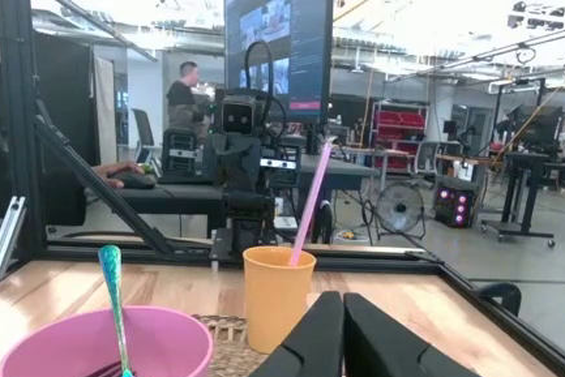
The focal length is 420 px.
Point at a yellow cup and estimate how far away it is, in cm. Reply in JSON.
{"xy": [277, 282], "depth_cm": 43.7}
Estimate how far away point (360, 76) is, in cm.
542.6
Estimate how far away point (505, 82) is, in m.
5.42
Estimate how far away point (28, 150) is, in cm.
67.1
